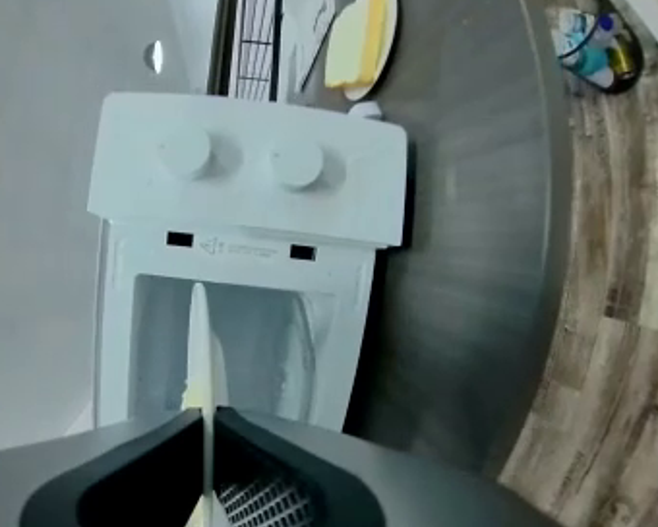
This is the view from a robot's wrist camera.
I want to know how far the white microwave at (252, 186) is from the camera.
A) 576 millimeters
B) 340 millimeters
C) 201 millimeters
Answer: C) 201 millimeters
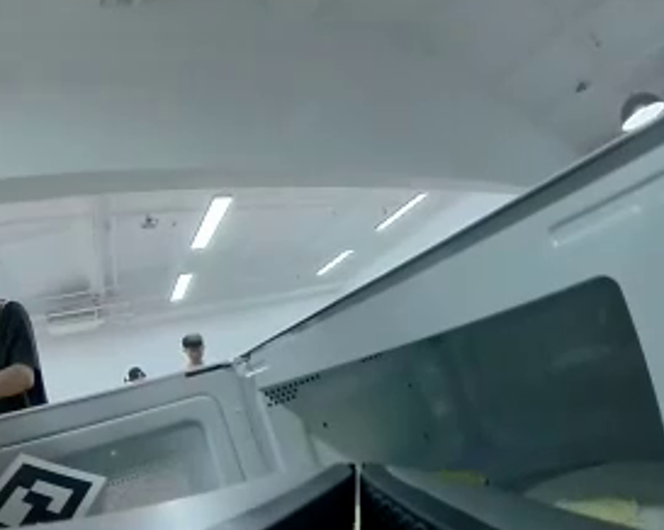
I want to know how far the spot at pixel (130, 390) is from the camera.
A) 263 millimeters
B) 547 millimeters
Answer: A) 263 millimeters
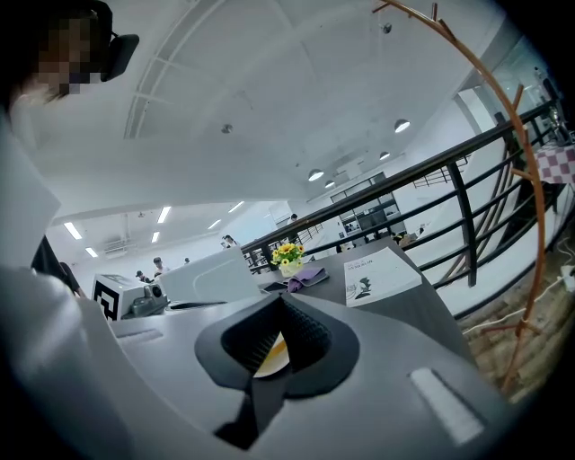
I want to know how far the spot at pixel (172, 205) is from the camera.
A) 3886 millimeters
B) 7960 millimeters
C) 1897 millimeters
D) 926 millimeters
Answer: C) 1897 millimeters
